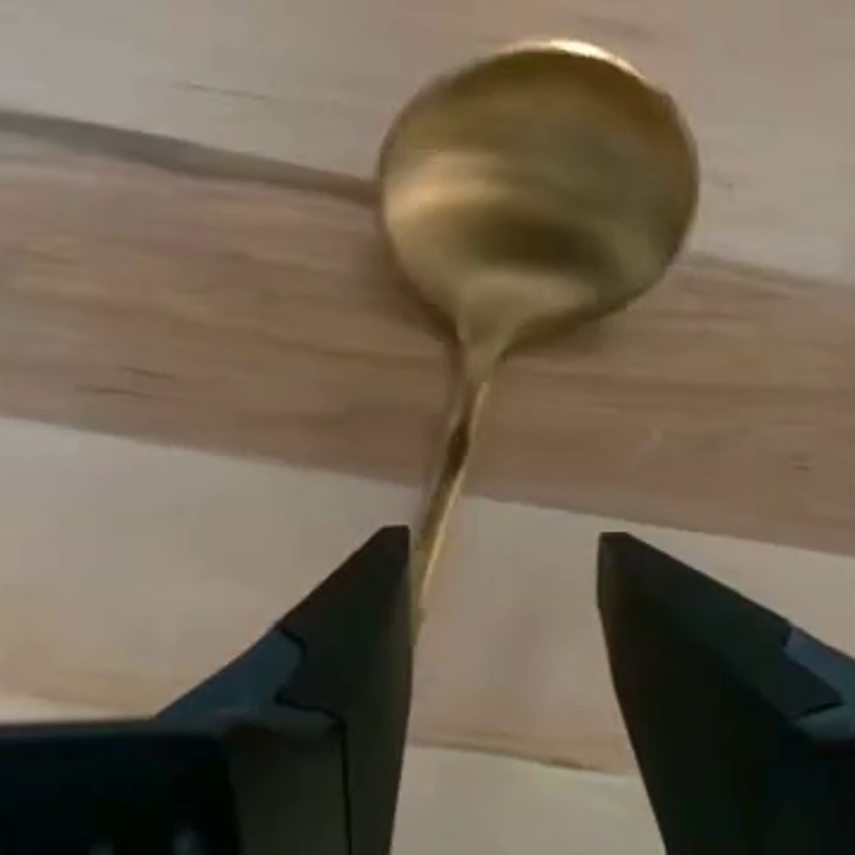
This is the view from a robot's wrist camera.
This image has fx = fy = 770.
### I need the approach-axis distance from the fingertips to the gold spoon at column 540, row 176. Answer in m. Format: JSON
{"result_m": 0.007}

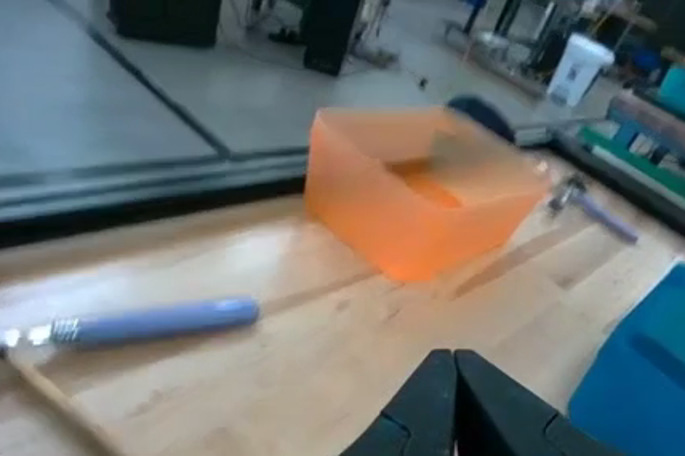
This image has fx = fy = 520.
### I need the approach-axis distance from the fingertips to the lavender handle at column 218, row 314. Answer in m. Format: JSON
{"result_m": 0.147}

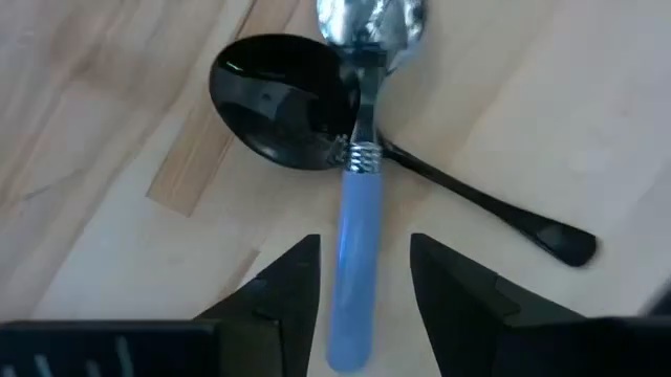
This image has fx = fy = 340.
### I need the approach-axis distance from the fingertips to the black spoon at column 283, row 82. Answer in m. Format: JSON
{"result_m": 0.009}

